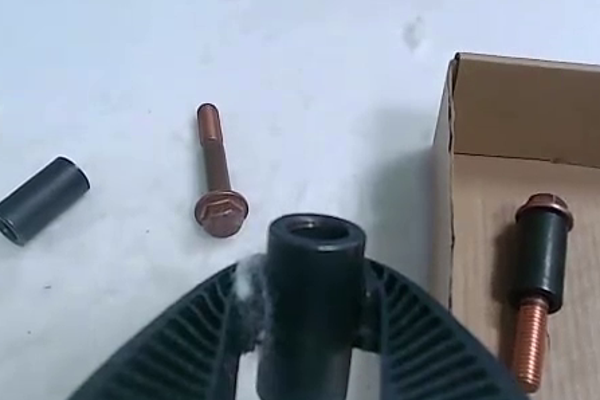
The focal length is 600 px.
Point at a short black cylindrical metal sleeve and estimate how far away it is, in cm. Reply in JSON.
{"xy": [314, 262], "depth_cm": 11.8}
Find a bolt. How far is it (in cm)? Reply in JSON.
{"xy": [222, 208], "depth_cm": 23.0}
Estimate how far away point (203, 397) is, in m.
0.091
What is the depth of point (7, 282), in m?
0.225
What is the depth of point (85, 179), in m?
0.244
